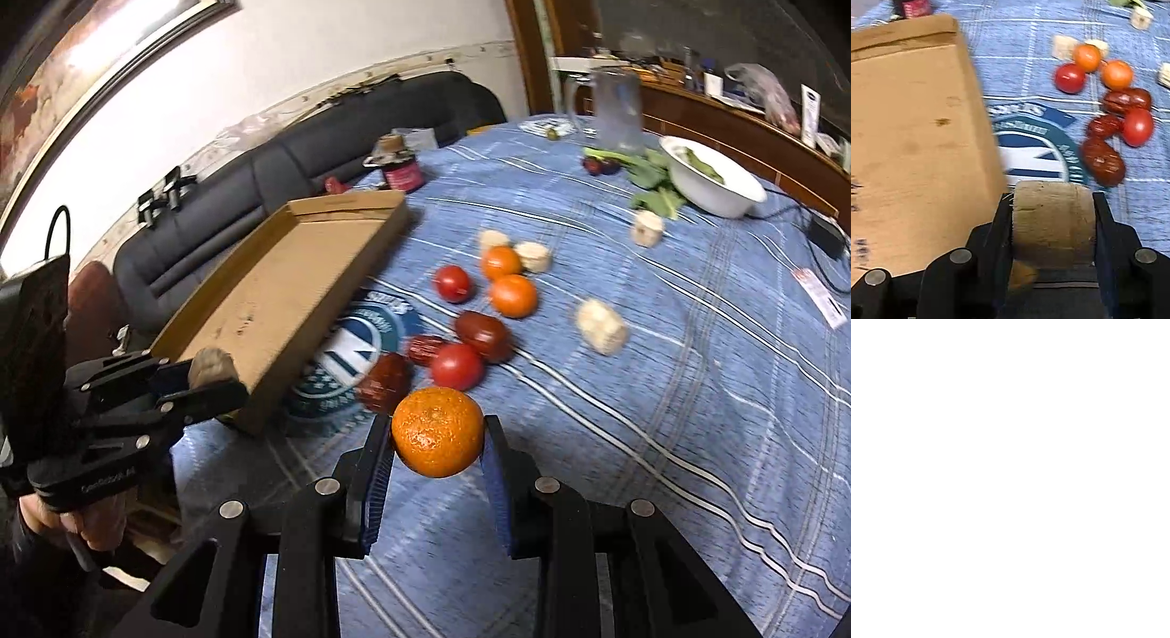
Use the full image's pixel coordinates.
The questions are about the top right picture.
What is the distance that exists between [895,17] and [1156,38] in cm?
35.9

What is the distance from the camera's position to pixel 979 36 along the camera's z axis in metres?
0.339

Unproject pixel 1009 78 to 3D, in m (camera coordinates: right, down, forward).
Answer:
(-0.002, -0.082, 0.289)

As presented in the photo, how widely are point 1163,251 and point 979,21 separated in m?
0.343

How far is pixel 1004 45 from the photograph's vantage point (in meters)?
0.328

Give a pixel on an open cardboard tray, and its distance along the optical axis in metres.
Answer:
(879, 124), 0.243 metres

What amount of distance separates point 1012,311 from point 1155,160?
0.163m

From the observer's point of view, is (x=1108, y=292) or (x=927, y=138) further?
(x=927, y=138)

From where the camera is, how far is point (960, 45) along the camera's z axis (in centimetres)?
29.4

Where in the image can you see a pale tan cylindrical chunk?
(1053, 223)

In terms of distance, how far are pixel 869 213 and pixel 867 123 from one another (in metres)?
0.093

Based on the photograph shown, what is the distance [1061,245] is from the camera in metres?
0.097

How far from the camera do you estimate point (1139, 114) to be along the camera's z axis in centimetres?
21.7

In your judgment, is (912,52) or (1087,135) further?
(912,52)

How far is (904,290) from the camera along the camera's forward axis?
75 millimetres

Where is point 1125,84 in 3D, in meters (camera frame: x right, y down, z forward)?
(0.112, -0.072, 0.262)

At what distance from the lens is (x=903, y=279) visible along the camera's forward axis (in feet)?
0.260

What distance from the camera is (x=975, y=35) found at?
34.1 centimetres

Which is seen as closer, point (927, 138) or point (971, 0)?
point (927, 138)
